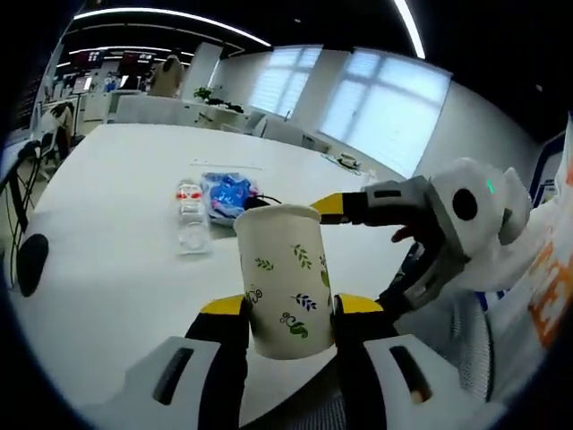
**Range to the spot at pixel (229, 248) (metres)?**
Somewhere near 0.290 m.

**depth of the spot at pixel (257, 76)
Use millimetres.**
Somewhere near 3795 mm.

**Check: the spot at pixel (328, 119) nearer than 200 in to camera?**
Yep.

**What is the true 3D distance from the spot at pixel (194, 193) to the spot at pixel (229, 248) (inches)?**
4.3 in

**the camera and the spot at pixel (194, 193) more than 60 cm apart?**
Nope.

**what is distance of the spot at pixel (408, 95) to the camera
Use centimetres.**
185.7 cm or so.

